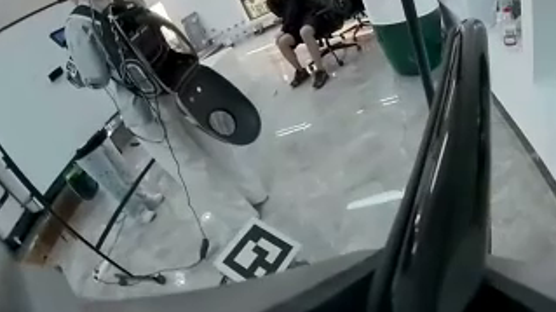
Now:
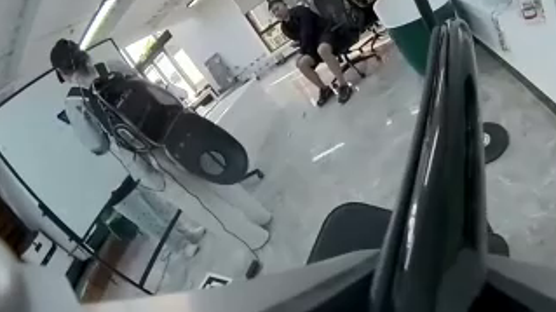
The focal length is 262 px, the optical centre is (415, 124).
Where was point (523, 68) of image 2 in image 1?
[495, 88]
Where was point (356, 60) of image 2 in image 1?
[336, 46]
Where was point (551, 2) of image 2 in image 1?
[530, 36]
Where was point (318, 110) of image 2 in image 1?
[290, 90]
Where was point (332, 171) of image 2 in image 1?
[298, 156]
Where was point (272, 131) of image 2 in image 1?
hidden
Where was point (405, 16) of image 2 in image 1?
[391, 17]
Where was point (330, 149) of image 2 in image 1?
[297, 132]
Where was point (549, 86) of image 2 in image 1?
[516, 110]
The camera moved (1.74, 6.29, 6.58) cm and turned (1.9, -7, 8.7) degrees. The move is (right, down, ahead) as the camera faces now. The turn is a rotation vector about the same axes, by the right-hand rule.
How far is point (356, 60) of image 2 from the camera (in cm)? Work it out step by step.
Same point in image 1: (336, 46)
Lens distortion: small
With the camera's turn undone = (336, 46) rotated by (-1.9, 7, -8.7) degrees = (361, 68)
Disparity in y = 68 - 60 = 8 px, too small to triangulate
Depth by eye: about 327.6 cm
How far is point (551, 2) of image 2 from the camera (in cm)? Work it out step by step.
Same point in image 1: (530, 36)
Lens distortion: too large to triangulate
Depth by eye: about 82.5 cm
